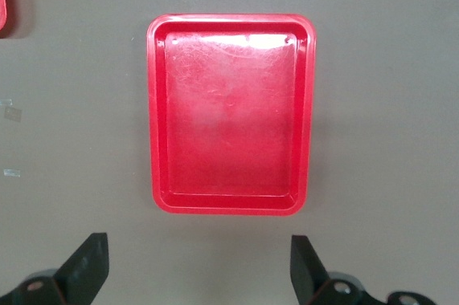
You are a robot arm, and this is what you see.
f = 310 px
What's the distance between the gripper's fingertips and the red tray @ (231,77) (centimetres)? It's 38.9 cm.
